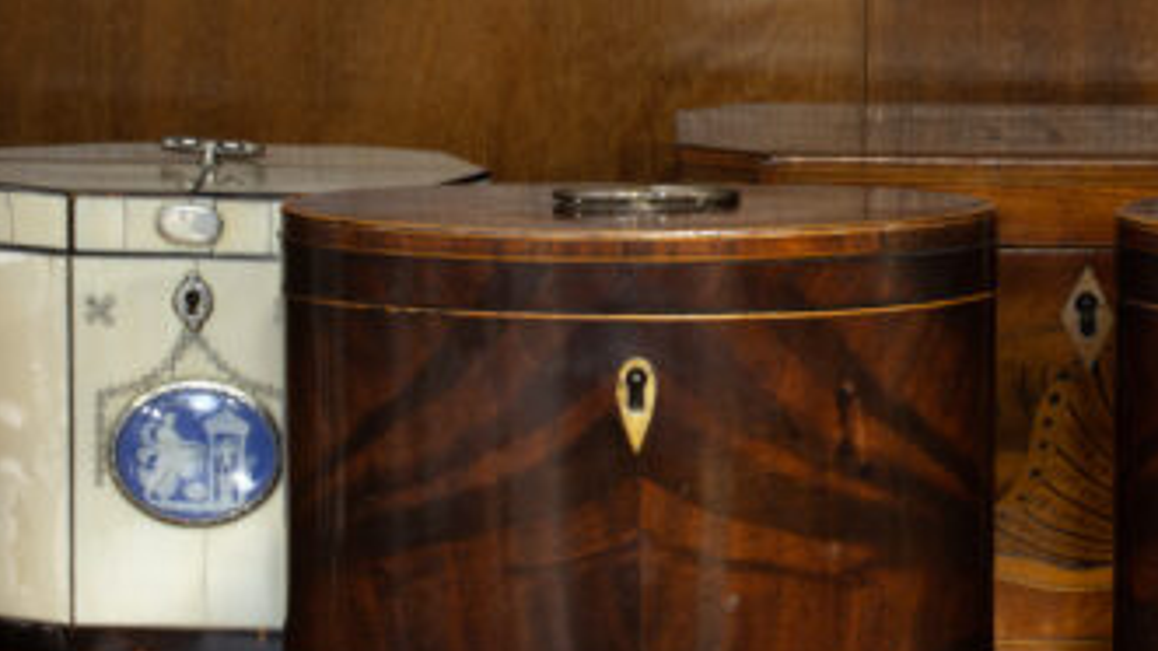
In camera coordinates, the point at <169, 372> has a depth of 40.0 inches.
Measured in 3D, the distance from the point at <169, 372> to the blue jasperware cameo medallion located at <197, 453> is 0.8 inches.
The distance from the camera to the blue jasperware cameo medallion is 40.1 inches.
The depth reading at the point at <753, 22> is 45.2 inches.
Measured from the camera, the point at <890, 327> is 36.4 inches away.
